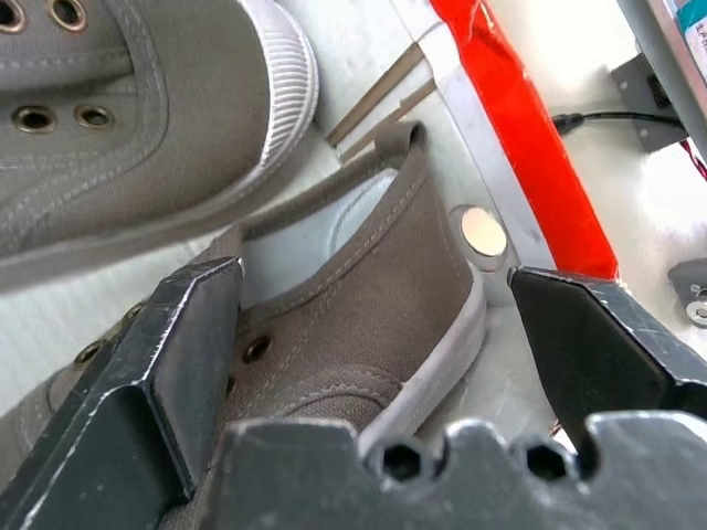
Judging by depth only, is the point at (558, 266) nearer to the viewer than the point at (379, 375)?
Answer: No
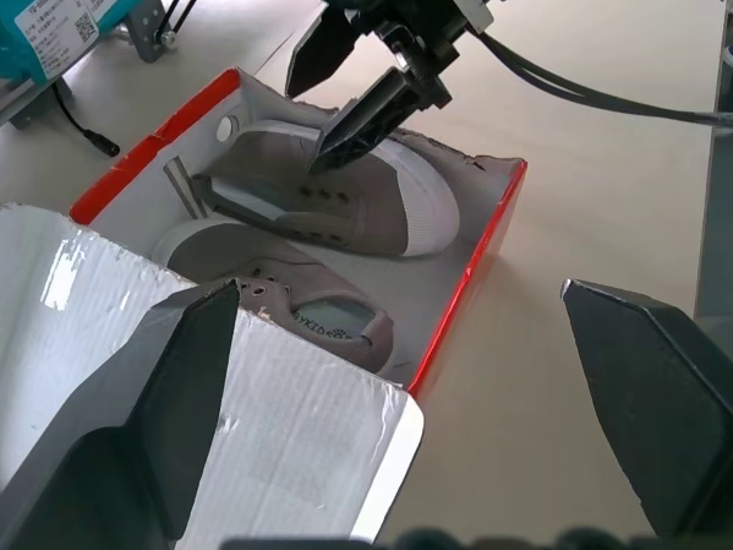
Judging by depth only, is the point at (683, 430) nearer to the viewer than the point at (367, 194)?
Answer: Yes
